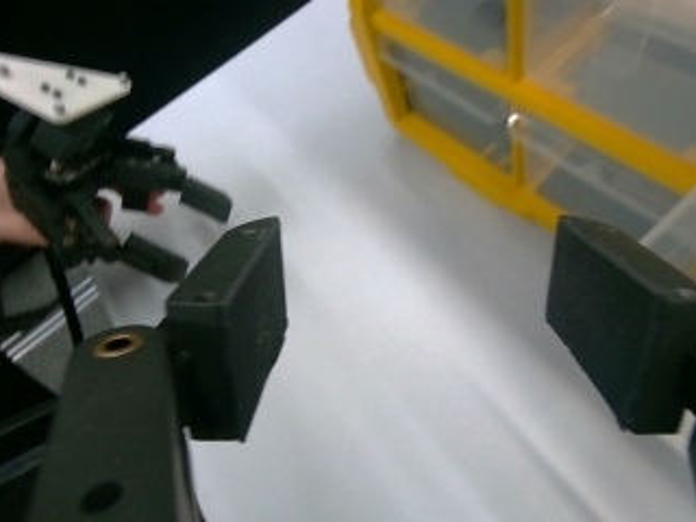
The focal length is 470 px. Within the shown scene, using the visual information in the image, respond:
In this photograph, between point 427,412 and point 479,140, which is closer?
point 427,412

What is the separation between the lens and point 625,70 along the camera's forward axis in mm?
189

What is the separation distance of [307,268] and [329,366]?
85mm

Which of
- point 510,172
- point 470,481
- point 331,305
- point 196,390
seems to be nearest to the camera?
point 196,390

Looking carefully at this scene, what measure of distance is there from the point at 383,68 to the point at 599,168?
0.18 meters

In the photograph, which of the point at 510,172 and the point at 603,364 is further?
the point at 510,172

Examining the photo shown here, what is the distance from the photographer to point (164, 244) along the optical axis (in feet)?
1.46

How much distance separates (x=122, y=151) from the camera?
0.36 m

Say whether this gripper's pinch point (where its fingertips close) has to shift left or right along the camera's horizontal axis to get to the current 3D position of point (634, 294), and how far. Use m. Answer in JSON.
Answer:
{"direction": "right", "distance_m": 0.030}

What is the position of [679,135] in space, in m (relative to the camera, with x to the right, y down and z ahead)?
(0.141, -0.053, 0.190)

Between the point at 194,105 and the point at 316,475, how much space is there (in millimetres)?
413

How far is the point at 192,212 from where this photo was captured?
1.485 ft

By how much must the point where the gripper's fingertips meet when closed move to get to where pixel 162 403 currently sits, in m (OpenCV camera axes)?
(-0.040, 0.011, -0.051)

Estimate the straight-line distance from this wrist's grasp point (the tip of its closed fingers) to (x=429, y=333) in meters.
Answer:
0.22

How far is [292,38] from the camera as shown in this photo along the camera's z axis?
0.54 metres

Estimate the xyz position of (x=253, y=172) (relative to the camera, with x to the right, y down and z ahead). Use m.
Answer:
(-0.088, -0.083, 0.454)

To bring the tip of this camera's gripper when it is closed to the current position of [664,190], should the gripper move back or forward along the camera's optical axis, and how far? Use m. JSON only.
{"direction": "forward", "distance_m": 0.099}

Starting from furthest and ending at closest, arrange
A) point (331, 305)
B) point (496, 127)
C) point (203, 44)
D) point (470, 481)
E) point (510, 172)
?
point (203, 44) → point (331, 305) → point (510, 172) → point (496, 127) → point (470, 481)

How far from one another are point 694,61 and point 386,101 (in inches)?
9.66

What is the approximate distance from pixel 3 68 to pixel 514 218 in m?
0.34

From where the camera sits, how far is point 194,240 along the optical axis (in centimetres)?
43.4

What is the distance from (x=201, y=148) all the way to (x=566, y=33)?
38.2 centimetres

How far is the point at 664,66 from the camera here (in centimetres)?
17.3

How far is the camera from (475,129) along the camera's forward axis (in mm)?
323

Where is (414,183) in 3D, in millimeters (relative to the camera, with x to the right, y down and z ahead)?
(55, -64, 387)

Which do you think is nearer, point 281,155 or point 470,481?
point 470,481

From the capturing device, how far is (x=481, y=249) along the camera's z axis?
33.9cm
